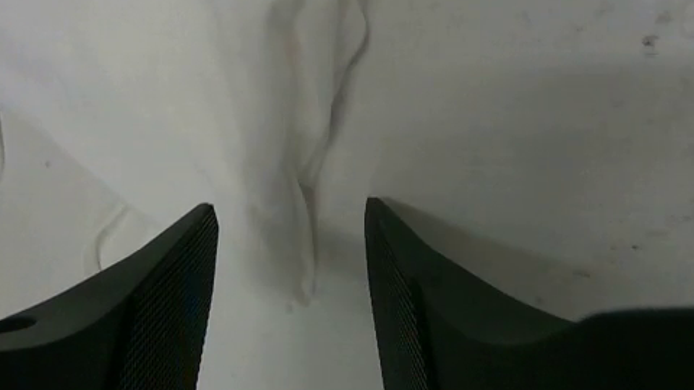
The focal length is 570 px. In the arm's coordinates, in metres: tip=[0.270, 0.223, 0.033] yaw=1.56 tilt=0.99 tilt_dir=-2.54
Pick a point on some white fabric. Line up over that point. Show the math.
White fabric: at (172, 26)
Going straight down, the gripper lands at: (328, 201)
Offset right in the picture ≈ -0.060 m
Offset up in the picture ≈ 0.052 m
Picture right, in the arm's axes = (cos(yaw), sin(yaw)) = (cos(1.56), sin(1.56)) = (0.011, 1.000)
Picture up, in the arm's axes = (-sin(yaw), cos(yaw)) = (-1.000, 0.011)
Move = offset right · picture right + offset up · picture up = -0.060 · (0.011, 1.000) + 0.052 · (-1.000, 0.011) = (-0.053, -0.059) m
Goal = tip + move = (0.270, 0.223) + (-0.053, -0.059) = (0.217, 0.164) m
Length of the move = √((-0.053)² + (-0.059)²) = 0.079 m
Lined up before the move (within 0.02 m)? 0.079 ≥ 0.02, so no
